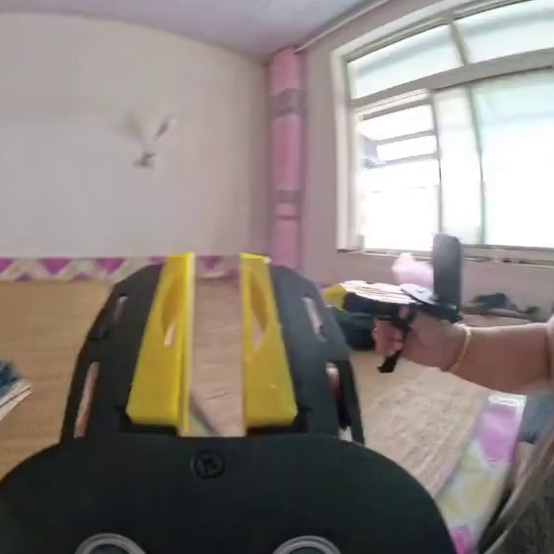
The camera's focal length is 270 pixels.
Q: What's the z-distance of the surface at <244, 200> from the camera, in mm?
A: 3794 mm
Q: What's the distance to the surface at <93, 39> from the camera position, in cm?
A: 209.0 cm
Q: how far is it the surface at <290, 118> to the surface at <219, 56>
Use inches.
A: 58.2 in
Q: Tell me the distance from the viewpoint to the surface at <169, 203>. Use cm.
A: 318.1 cm
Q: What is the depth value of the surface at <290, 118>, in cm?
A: 343.8 cm
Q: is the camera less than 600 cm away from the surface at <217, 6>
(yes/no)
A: yes
